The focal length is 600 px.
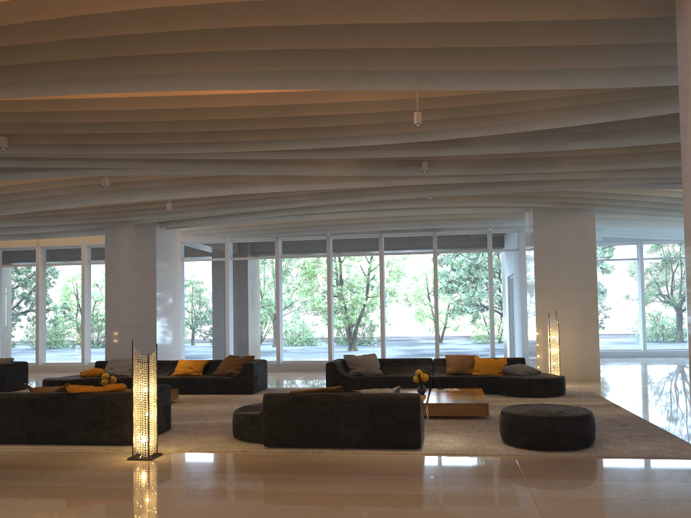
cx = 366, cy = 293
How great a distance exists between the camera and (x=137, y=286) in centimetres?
1364

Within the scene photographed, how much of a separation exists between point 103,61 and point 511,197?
26.7 ft

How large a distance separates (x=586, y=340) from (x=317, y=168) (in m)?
6.90

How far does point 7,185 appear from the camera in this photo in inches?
420

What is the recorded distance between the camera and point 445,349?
15278 mm

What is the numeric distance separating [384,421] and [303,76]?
11.3 ft

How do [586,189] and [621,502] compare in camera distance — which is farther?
[586,189]

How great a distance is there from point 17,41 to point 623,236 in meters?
15.8

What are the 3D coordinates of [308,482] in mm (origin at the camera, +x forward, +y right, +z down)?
(5033, -484, 1591)

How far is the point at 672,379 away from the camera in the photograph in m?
12.2

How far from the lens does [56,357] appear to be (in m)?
16.7

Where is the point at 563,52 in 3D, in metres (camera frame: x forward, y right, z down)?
(5.38, 1.77, -2.17)

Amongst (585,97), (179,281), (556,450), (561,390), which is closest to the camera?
(556,450)

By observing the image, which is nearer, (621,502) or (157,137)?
(621,502)

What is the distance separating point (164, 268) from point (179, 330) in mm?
1672

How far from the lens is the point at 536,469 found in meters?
5.34

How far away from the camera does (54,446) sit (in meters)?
6.62

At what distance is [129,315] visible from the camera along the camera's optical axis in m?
13.6

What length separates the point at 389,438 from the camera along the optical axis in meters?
6.12

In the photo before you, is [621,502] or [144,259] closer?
[621,502]

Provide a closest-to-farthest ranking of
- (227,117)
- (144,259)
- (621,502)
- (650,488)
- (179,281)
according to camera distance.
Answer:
(621,502) → (650,488) → (227,117) → (144,259) → (179,281)

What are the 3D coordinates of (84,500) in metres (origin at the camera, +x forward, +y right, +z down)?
(4.63, -2.18, 1.61)

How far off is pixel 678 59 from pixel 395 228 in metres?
10.2
